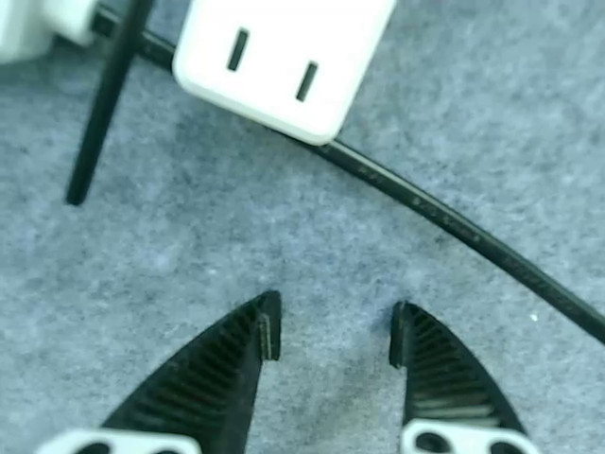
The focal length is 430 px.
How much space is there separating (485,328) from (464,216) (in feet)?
0.137

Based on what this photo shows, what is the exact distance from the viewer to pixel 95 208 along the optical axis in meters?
0.125

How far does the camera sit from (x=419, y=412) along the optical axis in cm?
8.1

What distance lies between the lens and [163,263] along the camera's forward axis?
13.2cm

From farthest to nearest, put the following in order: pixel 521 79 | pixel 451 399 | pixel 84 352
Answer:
pixel 84 352 → pixel 521 79 → pixel 451 399

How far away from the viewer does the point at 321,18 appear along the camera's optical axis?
0.210 feet

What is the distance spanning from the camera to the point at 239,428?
0.295ft

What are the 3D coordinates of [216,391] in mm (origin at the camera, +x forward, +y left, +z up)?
(89, 20, -34)

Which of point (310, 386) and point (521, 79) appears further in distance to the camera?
point (310, 386)

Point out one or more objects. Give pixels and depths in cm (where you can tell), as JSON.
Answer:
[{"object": "black cord", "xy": [454, 228]}, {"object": "white outlet socket", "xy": [284, 56], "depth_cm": 6.6}]

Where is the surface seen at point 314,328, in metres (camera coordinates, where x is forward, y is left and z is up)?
(0.140, 0.000, -0.033)

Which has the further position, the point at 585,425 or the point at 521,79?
the point at 585,425

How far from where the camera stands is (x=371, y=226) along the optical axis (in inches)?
4.91

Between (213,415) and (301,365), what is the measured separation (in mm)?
62

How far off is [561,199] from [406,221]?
4.3 cm

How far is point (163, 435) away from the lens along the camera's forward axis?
7.7 centimetres

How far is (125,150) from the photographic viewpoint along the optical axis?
118mm

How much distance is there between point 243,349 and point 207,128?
0.191 ft
